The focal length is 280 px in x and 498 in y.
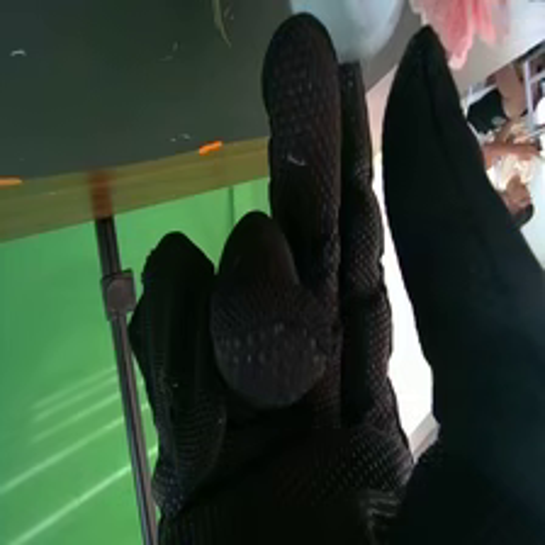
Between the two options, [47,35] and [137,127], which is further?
[137,127]

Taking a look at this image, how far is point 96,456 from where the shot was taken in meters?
1.002

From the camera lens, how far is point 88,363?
99.8 centimetres

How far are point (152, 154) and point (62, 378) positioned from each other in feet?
3.309

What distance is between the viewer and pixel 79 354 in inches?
38.75

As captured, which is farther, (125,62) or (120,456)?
(120,456)

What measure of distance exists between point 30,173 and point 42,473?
1058 millimetres

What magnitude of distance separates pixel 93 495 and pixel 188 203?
2.338 ft

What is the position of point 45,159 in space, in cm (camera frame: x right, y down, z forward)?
(-15.6, -4.2, 18.4)

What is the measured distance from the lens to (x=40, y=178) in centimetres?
20.1

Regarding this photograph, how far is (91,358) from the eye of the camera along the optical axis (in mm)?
1001

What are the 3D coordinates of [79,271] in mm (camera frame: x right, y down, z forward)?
(-712, 2, 989)

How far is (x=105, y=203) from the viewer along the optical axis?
29.1 cm

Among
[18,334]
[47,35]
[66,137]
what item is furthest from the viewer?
[18,334]

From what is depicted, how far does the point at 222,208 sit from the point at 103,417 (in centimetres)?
66.2

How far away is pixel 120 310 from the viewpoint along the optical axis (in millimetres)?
337

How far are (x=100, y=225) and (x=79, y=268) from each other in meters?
0.828

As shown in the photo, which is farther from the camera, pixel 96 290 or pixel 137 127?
pixel 96 290

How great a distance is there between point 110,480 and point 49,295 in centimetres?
43.4

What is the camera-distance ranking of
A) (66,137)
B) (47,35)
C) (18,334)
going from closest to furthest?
(47,35) < (66,137) < (18,334)

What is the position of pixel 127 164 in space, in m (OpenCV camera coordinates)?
(-0.126, -0.051, 0.233)

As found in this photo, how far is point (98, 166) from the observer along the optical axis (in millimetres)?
217

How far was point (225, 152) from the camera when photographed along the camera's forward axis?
0.290m
